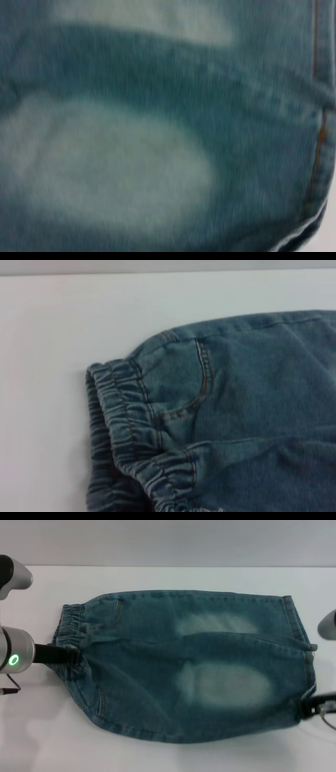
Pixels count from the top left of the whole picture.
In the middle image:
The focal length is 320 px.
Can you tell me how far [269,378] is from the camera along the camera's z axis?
33.1 centimetres

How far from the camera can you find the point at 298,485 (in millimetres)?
269

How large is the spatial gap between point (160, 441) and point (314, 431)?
0.15 meters

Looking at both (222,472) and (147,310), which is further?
(147,310)

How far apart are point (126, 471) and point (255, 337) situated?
21.4 centimetres

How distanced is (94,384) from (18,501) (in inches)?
4.39

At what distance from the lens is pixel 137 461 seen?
0.818ft

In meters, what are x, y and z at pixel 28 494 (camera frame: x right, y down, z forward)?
(-0.102, 0.080, 0.241)

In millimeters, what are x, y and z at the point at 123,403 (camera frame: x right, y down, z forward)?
(-35, 14, 276)

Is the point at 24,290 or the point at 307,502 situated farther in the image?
the point at 24,290

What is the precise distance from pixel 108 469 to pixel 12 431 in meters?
0.09

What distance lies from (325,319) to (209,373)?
18.4 centimetres

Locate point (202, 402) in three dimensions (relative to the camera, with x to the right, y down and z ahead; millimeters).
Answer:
(36, 14, 303)

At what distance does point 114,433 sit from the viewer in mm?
255

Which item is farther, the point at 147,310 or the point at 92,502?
the point at 147,310

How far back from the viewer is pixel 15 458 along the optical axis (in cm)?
25.5

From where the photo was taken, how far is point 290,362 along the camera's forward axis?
1.143 ft

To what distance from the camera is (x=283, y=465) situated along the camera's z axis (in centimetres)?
27.7

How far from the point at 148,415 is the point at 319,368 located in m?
0.20

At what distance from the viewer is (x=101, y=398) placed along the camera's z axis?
0.899 ft

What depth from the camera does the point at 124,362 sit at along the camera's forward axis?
0.30m
